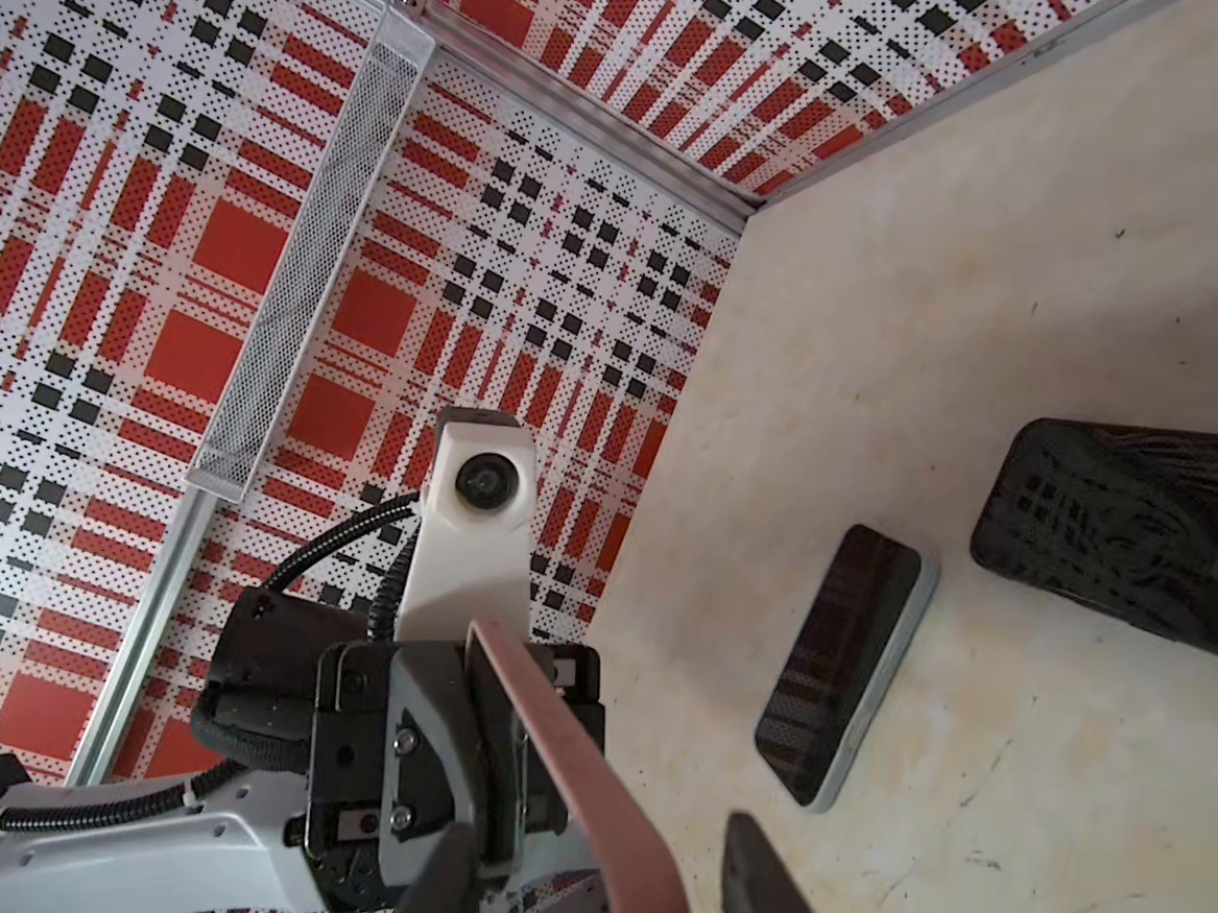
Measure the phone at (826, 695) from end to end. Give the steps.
Real span ≈ 14.5 cm
Edges: (785, 785), (898, 542)
Span in the image = √((898 − 785)² + (785 − 542)²) = 268 px
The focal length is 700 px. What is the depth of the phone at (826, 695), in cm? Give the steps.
Distance from the camera = focal length × real span ÷ span in the image = 700 × 14.5 ÷ 268 = 37.9 cm
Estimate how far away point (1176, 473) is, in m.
0.273
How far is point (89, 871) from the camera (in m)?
0.335
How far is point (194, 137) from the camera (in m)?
0.694
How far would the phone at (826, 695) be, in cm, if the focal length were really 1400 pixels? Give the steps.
Distance from the camera = focal length × real span ÷ span in the image = 1400 × 14.5 ÷ 268 = 75.7 cm
